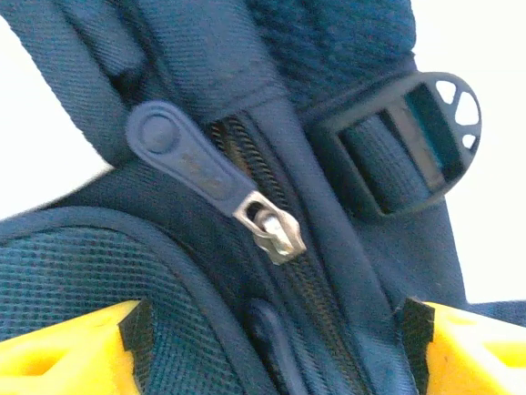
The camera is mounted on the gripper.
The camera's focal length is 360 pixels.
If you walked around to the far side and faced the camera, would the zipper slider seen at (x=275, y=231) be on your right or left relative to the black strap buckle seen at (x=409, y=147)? right
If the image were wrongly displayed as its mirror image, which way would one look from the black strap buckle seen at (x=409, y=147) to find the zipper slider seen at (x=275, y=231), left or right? right
